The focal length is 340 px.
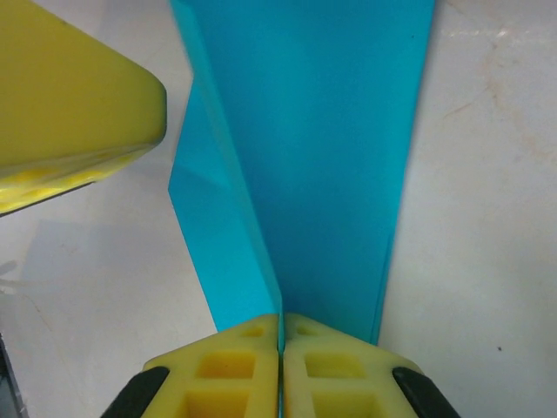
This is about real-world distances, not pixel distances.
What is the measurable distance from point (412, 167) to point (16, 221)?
323mm

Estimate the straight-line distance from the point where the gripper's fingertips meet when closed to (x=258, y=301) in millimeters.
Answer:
17

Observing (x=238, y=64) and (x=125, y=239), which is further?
(x=125, y=239)

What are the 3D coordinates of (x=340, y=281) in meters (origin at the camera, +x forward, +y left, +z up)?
(0.090, -0.017, -0.019)

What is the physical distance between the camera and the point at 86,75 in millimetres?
65

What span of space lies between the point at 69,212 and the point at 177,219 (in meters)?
0.118

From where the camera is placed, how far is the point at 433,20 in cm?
8.6

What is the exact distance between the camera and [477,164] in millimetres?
75

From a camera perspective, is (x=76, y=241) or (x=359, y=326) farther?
(x=76, y=241)

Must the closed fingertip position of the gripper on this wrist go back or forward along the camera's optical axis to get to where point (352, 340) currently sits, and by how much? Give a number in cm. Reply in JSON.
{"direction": "back", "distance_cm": 1.9}

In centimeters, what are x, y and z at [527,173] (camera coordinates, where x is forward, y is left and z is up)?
(6.9, -5.1, 0.7)

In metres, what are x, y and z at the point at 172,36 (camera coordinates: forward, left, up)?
(0.165, 0.051, 0.084)

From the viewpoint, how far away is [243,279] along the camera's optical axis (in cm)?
11.3

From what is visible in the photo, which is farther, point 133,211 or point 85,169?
point 133,211

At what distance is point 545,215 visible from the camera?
6.7 cm

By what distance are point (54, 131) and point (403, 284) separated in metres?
0.080

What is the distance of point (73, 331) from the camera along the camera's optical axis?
0.618 ft

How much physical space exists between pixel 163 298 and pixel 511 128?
13.0 cm

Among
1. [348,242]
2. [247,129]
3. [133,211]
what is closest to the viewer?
[348,242]

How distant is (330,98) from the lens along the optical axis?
0.098 metres

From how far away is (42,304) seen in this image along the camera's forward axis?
0.729 ft

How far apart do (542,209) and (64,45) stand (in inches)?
3.80

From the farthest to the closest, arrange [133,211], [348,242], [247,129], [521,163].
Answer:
[133,211] > [247,129] > [348,242] > [521,163]

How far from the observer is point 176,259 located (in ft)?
0.454

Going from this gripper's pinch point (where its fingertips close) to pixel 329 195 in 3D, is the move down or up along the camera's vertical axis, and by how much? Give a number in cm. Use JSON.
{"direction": "up", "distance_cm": 3.7}

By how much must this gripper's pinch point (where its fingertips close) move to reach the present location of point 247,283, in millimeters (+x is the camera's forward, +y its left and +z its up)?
(18, 11, 9)

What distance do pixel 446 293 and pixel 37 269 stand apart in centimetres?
26.2
